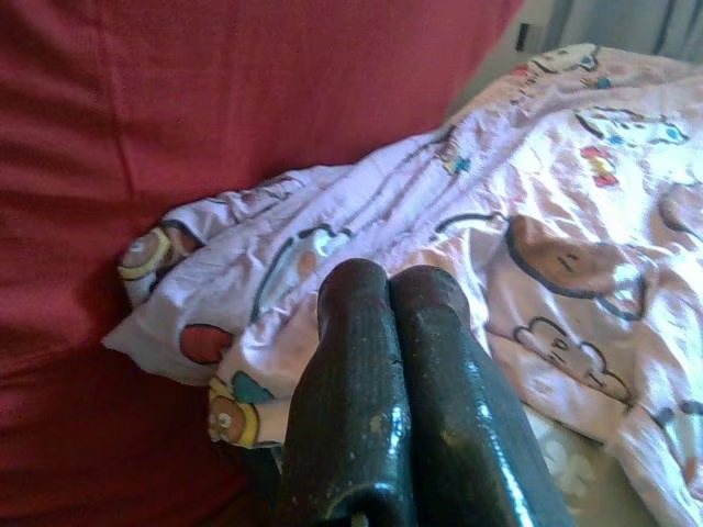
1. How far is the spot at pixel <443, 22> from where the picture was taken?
57.4 cm
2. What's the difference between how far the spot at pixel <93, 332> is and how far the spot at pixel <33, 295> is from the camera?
6.7 cm
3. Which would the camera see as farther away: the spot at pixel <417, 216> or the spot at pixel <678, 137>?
The spot at pixel <678, 137>
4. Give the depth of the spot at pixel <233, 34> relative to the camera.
36.9 cm
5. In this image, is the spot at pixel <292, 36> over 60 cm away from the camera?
No
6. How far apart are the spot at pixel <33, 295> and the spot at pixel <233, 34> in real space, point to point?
29.2 cm
